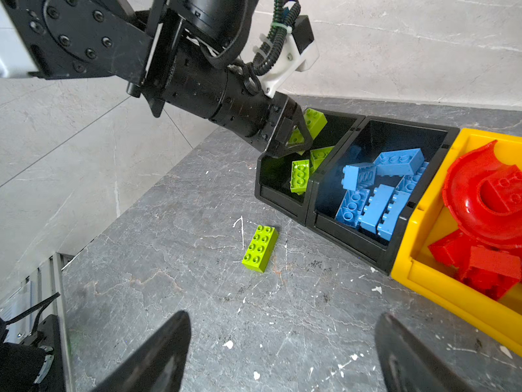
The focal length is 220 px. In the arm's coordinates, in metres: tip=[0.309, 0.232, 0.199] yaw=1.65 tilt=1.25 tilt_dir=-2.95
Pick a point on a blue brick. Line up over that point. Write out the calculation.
Blue brick: pixel (378, 200)
Going straight down, the gripper lands at: (339, 378)
Offset right in the picture: about 0.087 m
Offset up in the picture: about 0.166 m
Picture right, in the arm's axes = (cos(yaw), sin(yaw)) = (cos(1.65), sin(1.65)) = (-0.079, 0.997)
Picture up, in the arm's axes = (-sin(yaw), cos(yaw)) = (-0.997, -0.079)
Move = offset right * picture right + offset up * picture up = 0.087 * (-0.079, 0.997) + 0.166 * (-0.997, -0.079) = (-0.172, 0.074) m
New position = tip + move = (0.309, 0.232) + (-0.172, 0.074) = (0.137, 0.306) m
Distance to move = sqrt((-0.172)^2 + 0.074^2) = 0.187 m
Already lined up (within 0.02 m)? 0.187 >= 0.02, so no
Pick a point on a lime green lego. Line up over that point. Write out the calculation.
Lime green lego: pixel (263, 241)
Going straight down, the gripper lands at: (339, 378)
Offset right in the picture: about -0.085 m
Offset up in the picture: about 0.157 m
Picture right, in the arm's axes = (cos(yaw), sin(yaw)) = (cos(1.65), sin(1.65)) = (-0.079, 0.997)
Picture up, in the arm's axes = (-sin(yaw), cos(yaw)) = (-0.997, -0.079)
Move = offset right * picture right + offset up * picture up = -0.085 * (-0.079, 0.997) + 0.157 * (-0.997, -0.079) = (-0.150, -0.097) m
New position = tip + move = (0.309, 0.232) + (-0.150, -0.097) = (0.159, 0.135) m
Distance to move = sqrt((-0.150)^2 + (-0.097)^2) = 0.179 m
Already lined up (within 0.02 m)? 0.179 >= 0.02, so no
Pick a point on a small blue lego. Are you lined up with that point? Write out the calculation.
Small blue lego: pixel (400, 162)
Going straight down, the gripper lands at: (339, 378)
Offset right in the picture: about 0.133 m
Offset up in the picture: about 0.218 m
Picture right, in the arm's axes = (cos(yaw), sin(yaw)) = (cos(1.65), sin(1.65)) = (-0.079, 0.997)
Picture up, in the arm's axes = (-sin(yaw), cos(yaw)) = (-0.997, -0.079)
Move = offset right * picture right + offset up * picture up = 0.133 * (-0.079, 0.997) + 0.218 * (-0.997, -0.079) = (-0.228, 0.115) m
New position = tip + move = (0.309, 0.232) + (-0.228, 0.115) = (0.081, 0.347) m
Distance to move = sqrt((-0.228)^2 + 0.115^2) = 0.255 m
Lined up (within 0.02 m)? 0.255 >= 0.02, so no
